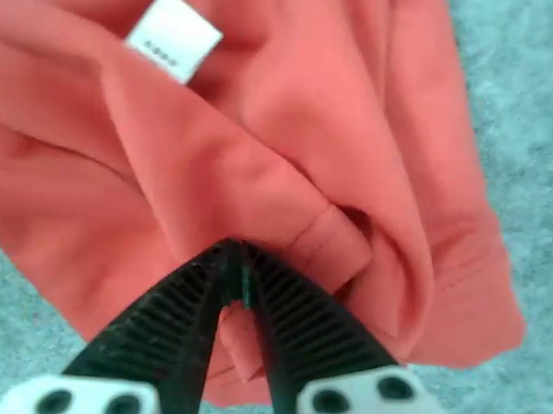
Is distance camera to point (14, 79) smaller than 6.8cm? no
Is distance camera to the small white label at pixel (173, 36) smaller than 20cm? yes
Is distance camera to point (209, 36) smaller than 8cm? no
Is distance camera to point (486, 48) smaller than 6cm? no
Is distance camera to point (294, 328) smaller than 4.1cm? no
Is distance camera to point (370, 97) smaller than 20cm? yes
